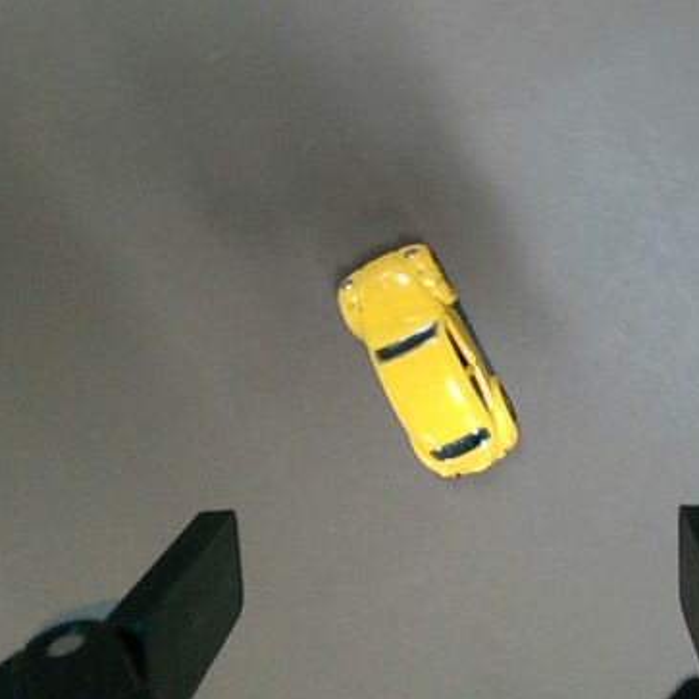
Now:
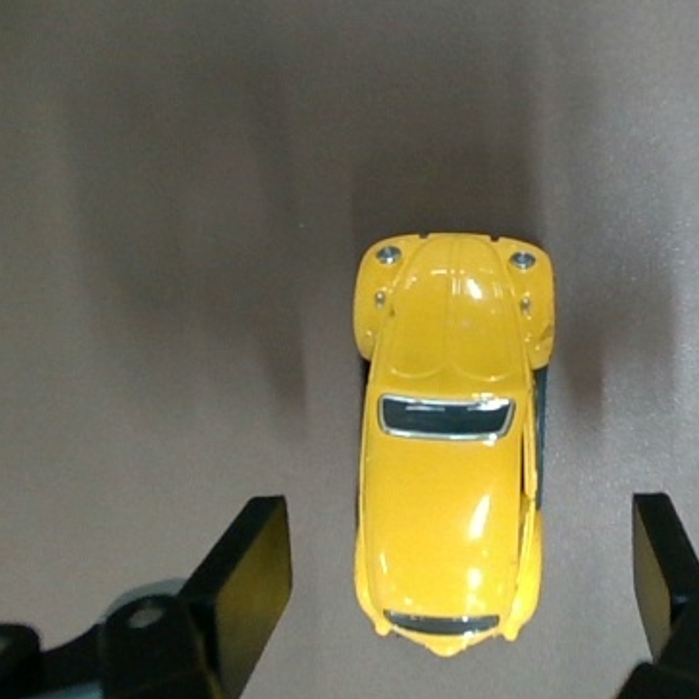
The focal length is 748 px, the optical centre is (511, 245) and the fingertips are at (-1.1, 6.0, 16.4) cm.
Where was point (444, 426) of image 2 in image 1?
[408, 347]
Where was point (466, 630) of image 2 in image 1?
[479, 442]
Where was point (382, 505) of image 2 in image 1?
[400, 399]
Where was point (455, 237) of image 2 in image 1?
[377, 260]
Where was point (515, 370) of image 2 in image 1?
[430, 305]
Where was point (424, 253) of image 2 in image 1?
[363, 274]
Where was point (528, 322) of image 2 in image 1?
[425, 279]
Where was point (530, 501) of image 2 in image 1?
[474, 364]
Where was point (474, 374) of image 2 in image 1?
[412, 317]
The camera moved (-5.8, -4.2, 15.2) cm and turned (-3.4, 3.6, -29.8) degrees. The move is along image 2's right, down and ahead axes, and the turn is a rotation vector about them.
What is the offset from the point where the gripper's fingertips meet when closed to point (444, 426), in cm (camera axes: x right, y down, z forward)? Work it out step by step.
Same point in image 1: (408, 347)
Lens distortion: small
Without the rotation = (408, 347) rotated by (3.4, -3.6, 29.8) degrees = (336, 228)
Disparity in y = 228 - 426 = -198 px
Pixels from centre = 228 - 245 = -17 px
Depth = (focal length × move down - pixels from centre × move ahead) / disparity = (748 × (-4.2) - (-17) × 15.2) / (-198) = (-3141.6 - (-258.4)) / (-198) = -2883.2 / (-198) = 14.6 cm
Right of the camera = (x - centre x) × depth / focal length = (444 - 511) × 14.6 / 748 = -1.3 cm
Down from the camera = (y - centre y) × depth / focal length = (426 - 245) × 14.6 / 748 = 3.5 cm
From the fingertips = (right, down, depth) - fingertips = (-1.3, 3.5, 14.6) - (-1.1, 6.0, 16.4) = (-0.2, -2.5, -1.8) cm
Between the fingers? no
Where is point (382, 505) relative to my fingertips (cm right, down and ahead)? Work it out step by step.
Same point in image 1: (400, 399)
Lens distortion: small
Without the rotation = (400, 399) rotated by (3.4, -3.6, 29.8) degrees = (303, 269)
Disparity in y = 269 - 505 = -236 px
Pixels from centre = 269 - 245 = 24 px
Depth = (focal length × move down - pixels from centre × move ahead) / disparity = (748 × (-4.2) - 24 × 15.2) / (-236) = (-3141.6 - 364.8) / (-236) = -3506.4 / (-236) = 14.9 cm
Right of the camera = (x - centre x) × depth / focal length = (382 - 511) × 14.9 / 748 = -2.6 cm
Down from the camera = (y - centre y) × depth / focal length = (505 - 245) × 14.9 / 748 = 5.2 cm
From the fingertips = (right, down, depth) - fingertips = (-2.6, 5.2, 14.9) - (-1.1, 6.0, 16.4) = (-1.5, -0.8, -1.5) cm
Between the fingers? yes
